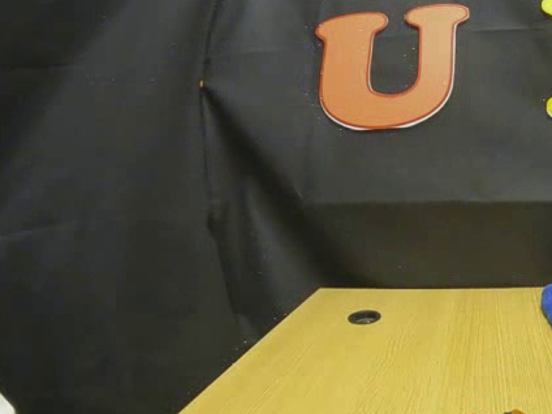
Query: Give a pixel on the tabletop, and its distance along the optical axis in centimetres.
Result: (387,384), 40.0 cm
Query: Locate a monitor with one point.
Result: Not visible.
